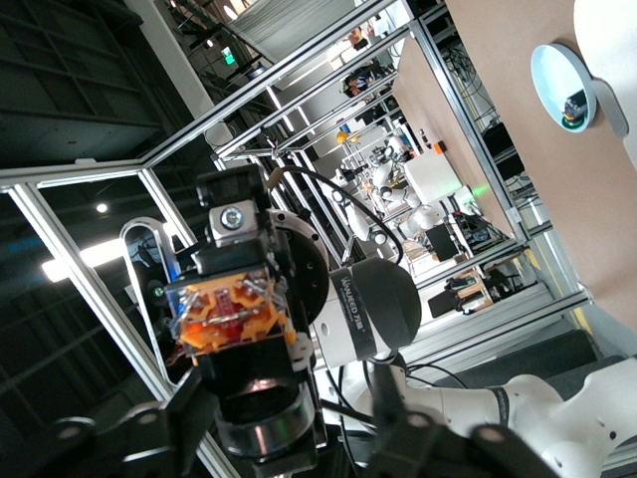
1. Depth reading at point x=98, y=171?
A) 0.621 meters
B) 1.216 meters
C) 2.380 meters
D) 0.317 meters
B) 1.216 meters
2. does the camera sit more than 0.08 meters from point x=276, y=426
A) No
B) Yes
B) Yes
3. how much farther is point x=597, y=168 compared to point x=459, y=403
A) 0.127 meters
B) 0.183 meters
A) 0.127 meters
